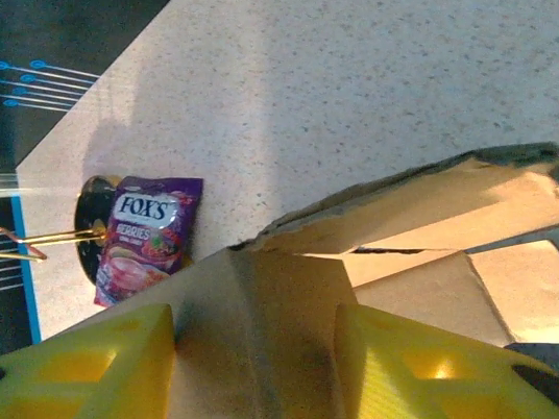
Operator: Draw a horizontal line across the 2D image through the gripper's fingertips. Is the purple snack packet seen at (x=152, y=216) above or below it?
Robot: above
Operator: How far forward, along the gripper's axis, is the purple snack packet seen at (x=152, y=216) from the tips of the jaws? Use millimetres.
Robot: 304
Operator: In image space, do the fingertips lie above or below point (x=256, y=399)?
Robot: above
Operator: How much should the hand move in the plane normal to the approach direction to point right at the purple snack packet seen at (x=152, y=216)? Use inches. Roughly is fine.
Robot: left 4, down 6
